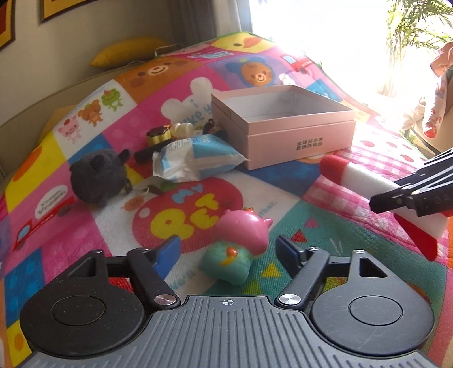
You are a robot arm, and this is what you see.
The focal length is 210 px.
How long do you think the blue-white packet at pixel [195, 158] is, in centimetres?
10.8 centimetres.

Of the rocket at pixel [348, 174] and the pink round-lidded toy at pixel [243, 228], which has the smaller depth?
The pink round-lidded toy.

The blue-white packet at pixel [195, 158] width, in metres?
0.057 metres.

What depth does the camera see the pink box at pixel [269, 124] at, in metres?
0.255 metres.

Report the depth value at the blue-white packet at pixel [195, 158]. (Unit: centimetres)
26.5 centimetres.

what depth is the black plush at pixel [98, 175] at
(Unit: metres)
0.230 metres.

